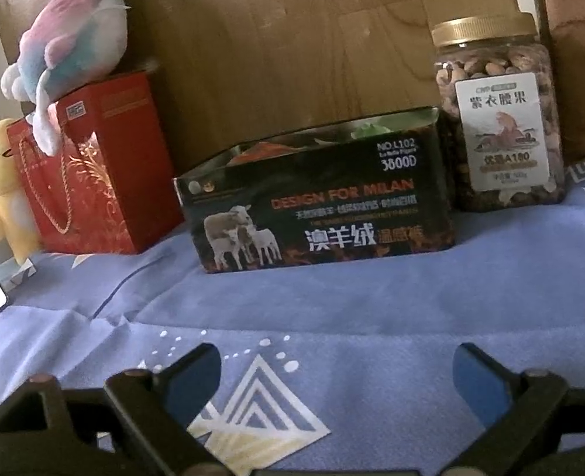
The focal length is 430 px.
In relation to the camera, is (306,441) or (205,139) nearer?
(306,441)

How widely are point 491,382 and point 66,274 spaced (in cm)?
46.3

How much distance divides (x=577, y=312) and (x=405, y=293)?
0.10m

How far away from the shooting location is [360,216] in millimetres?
283

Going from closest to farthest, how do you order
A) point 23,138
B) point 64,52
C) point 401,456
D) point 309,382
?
1. point 401,456
2. point 309,382
3. point 64,52
4. point 23,138

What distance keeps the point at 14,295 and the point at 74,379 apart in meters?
0.28

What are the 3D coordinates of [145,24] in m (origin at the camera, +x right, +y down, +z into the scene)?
(-0.186, -0.261, 0.470)

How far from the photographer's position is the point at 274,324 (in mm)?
245

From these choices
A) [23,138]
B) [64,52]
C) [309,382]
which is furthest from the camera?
[23,138]

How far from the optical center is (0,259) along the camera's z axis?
22.38 inches

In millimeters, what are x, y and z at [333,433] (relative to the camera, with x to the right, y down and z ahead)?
(15, 77, 159)

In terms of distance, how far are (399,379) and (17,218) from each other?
58.6cm

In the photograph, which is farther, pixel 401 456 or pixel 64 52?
pixel 64 52

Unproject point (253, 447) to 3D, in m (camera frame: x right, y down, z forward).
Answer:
(-0.018, 0.086, 0.165)

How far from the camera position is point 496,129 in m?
0.28

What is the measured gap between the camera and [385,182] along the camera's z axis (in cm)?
26.9

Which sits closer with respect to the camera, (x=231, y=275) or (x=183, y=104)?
(x=231, y=275)

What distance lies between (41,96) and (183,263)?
0.24 metres

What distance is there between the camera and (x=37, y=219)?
0.53 m

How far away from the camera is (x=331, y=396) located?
0.586 ft

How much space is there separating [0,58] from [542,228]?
83.3 centimetres

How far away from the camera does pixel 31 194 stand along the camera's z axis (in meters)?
0.51

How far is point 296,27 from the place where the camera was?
1.333 feet
